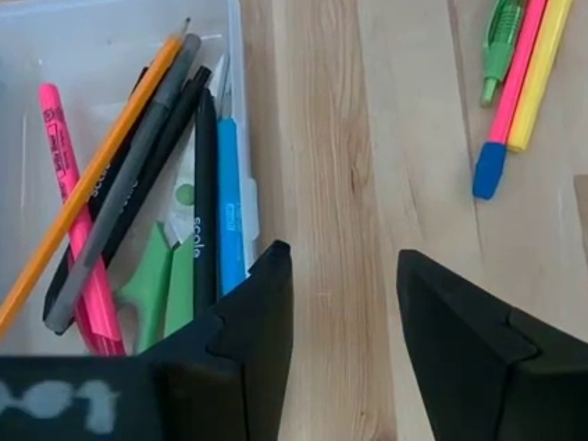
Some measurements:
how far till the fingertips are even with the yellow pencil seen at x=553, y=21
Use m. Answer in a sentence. Moving straight along its axis, the tool tip reaches the level of the yellow pencil seen at x=553, y=21 after 0.122 m.
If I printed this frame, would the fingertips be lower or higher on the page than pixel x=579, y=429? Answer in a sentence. In the frame, the fingertips appear higher than pixel x=579, y=429.
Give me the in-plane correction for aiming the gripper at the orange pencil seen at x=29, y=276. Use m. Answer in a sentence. Centering the claw on the orange pencil seen at x=29, y=276 means moving it 0.130 m to the left and 0.043 m down.
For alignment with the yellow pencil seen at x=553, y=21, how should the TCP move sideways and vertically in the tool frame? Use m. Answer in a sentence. The gripper is lined up with the yellow pencil seen at x=553, y=21 once it moves 0.101 m to the right and 0.060 m up.
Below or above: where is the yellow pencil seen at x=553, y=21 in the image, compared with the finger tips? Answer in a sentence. In the image, the yellow pencil seen at x=553, y=21 is above the finger tips.
